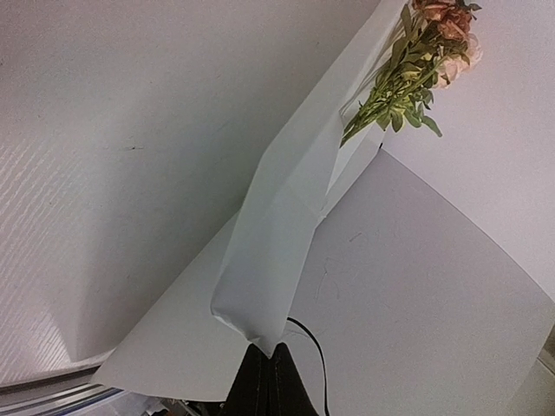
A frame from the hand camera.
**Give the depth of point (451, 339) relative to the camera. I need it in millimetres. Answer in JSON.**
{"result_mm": 742}

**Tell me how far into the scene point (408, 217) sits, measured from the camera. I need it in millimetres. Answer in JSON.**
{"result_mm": 873}

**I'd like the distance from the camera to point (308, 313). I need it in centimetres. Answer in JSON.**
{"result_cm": 82.9}

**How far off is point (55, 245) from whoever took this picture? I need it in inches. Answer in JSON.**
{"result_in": 4.7}

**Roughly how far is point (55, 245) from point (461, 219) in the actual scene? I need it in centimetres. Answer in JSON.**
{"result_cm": 104.4}

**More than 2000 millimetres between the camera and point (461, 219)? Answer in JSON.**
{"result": false}

